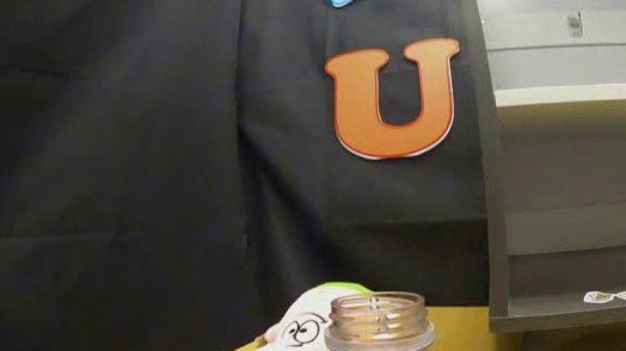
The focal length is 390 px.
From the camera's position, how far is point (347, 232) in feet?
2.58

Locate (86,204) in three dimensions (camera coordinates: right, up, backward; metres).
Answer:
(-0.461, -0.060, -0.673)

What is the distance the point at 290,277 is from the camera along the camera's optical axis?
862mm

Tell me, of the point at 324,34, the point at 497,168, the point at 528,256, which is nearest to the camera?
the point at 497,168

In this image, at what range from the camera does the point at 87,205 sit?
0.67 metres

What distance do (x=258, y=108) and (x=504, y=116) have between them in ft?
2.25

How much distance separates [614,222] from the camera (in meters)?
0.40

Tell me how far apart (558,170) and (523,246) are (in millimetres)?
133

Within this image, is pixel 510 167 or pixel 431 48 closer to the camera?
pixel 510 167

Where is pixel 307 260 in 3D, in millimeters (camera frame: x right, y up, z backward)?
(-17, -222, -863)

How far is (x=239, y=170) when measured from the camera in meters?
0.91

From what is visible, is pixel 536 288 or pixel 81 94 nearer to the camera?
pixel 536 288

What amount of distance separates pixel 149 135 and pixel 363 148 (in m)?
0.46

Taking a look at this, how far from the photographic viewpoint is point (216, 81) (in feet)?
2.92

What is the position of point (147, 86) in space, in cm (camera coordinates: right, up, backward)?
(-37.4, 22.0, -77.5)

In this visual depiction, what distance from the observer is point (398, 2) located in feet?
2.61

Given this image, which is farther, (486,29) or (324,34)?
(324,34)

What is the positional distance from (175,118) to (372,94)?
436mm

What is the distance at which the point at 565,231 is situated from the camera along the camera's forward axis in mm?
436

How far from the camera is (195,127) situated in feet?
2.76

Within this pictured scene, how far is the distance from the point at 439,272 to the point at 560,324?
0.45 meters

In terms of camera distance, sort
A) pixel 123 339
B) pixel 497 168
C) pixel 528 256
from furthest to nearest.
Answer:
pixel 123 339 → pixel 528 256 → pixel 497 168

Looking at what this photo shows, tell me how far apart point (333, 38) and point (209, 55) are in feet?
1.00
